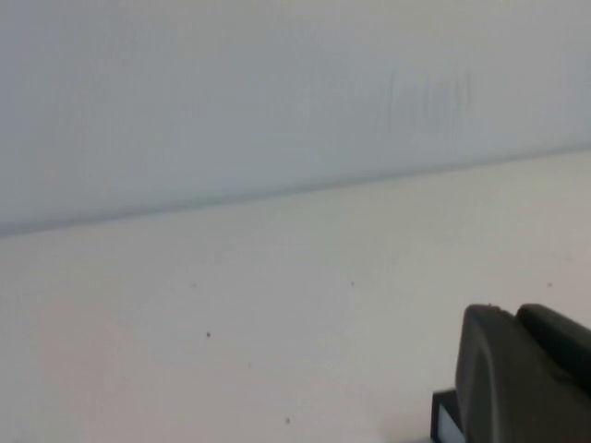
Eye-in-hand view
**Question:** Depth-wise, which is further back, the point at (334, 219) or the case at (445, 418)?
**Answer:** The point at (334, 219)

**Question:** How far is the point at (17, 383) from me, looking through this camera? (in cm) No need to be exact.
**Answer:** 41cm

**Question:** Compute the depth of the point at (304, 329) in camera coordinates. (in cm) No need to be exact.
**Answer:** 45cm

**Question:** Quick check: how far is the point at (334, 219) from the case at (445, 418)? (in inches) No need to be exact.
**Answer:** 14in

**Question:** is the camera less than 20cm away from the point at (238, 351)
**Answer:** Nope

